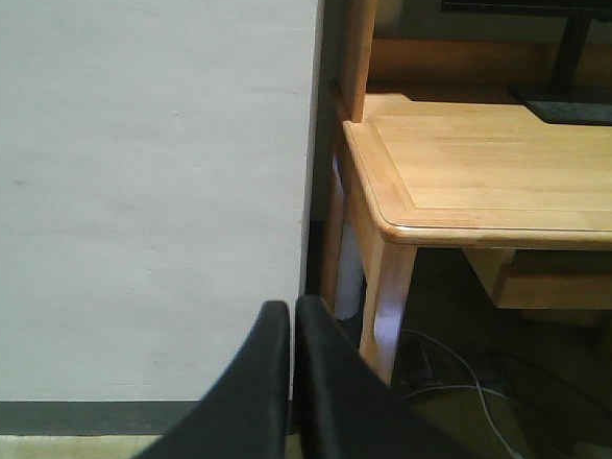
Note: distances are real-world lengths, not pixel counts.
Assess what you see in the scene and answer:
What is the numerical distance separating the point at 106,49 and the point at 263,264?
1.394 ft

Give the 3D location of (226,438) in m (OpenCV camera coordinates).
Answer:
(-0.010, 0.027, 0.068)

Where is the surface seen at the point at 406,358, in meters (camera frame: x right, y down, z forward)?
(0.263, 0.338, 1.392)

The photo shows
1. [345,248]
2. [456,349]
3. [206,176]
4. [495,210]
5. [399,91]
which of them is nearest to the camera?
[495,210]

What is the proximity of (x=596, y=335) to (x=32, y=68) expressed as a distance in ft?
5.060

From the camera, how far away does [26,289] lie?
2.973 ft

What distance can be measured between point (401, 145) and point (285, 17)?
9.31 inches

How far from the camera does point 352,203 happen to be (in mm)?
716

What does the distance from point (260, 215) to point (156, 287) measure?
23.7 centimetres

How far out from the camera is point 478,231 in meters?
0.548

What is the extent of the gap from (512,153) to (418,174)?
0.160 m

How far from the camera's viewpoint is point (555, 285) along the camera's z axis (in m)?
0.599

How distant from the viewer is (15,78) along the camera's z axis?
2.324 ft

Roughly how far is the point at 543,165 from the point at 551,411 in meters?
0.838

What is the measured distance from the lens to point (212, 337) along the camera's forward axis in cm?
99.6

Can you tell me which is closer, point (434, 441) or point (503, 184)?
point (434, 441)

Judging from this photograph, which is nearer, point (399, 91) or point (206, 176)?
point (206, 176)

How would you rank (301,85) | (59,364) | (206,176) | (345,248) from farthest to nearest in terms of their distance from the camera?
1. (345,248)
2. (59,364)
3. (206,176)
4. (301,85)

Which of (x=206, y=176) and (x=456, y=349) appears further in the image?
(x=456, y=349)

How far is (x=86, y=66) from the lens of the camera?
0.706 meters

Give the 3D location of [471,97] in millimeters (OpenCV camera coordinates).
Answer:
(292, -233, 915)

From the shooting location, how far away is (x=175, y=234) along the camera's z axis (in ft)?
2.839

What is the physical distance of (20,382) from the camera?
1028 mm
